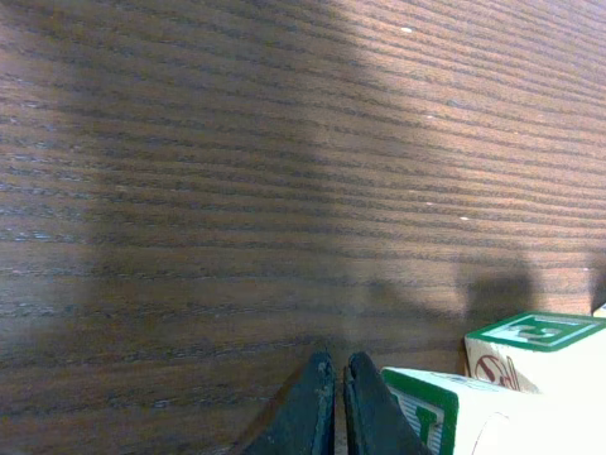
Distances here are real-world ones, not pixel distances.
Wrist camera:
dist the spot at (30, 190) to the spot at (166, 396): 4.7 centimeters
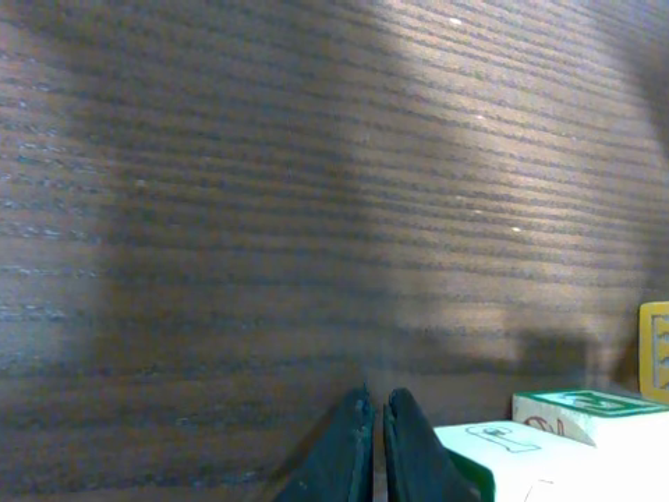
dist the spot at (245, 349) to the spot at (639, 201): 13.3 centimeters
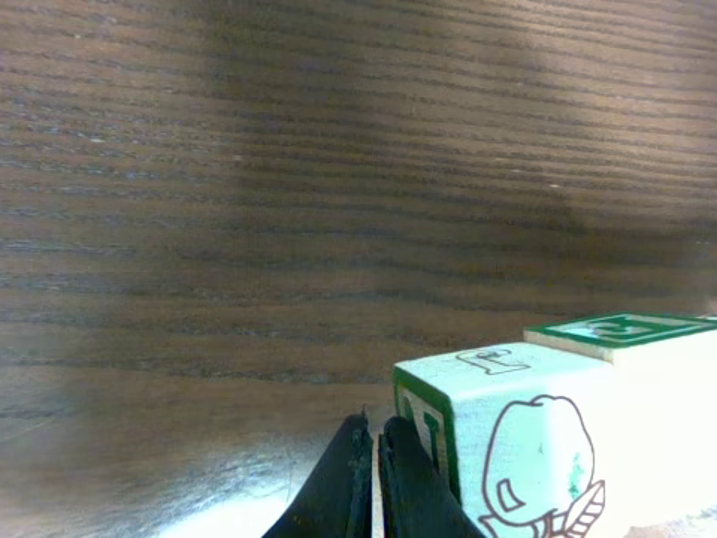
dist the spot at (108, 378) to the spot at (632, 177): 15.7 centimeters
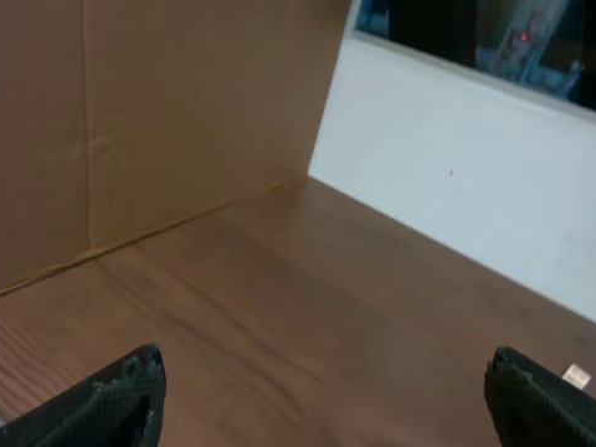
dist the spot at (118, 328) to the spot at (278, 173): 53.6 centimeters
